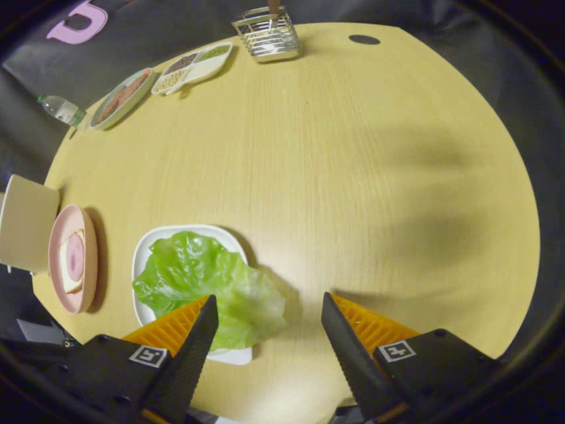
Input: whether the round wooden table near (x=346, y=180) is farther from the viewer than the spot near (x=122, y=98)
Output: no
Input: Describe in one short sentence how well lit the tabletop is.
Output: The tabletop is brightly lit, with some soft shadows on its right side.
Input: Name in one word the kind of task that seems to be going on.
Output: Cooking
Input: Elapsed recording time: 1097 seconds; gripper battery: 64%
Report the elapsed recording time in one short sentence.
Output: The elapsed recording time is 1097 seconds.
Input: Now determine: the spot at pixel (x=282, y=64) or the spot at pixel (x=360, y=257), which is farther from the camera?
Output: the spot at pixel (x=282, y=64)
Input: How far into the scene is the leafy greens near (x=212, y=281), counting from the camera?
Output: around 16.9 cm
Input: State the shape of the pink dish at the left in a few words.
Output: An elongated oval
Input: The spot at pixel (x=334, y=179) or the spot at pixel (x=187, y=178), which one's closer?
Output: the spot at pixel (x=334, y=179)
